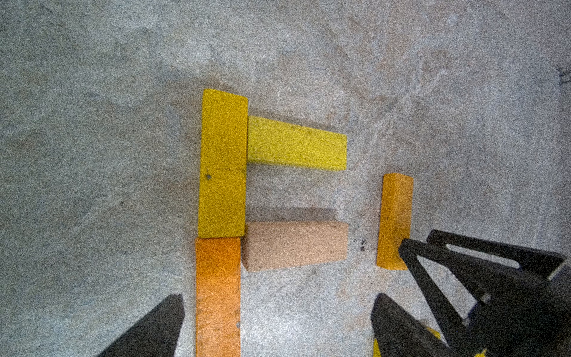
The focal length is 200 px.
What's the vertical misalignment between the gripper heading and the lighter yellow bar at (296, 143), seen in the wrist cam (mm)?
Up by 47 millimetres

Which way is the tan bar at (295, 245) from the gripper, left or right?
Right

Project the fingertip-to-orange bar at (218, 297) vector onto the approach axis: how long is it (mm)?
22 millimetres

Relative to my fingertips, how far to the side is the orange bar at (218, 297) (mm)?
Left by 38 millimetres

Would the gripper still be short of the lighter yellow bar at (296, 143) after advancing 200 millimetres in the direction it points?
No

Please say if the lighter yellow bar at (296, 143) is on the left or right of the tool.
Right

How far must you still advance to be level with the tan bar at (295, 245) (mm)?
51 millimetres

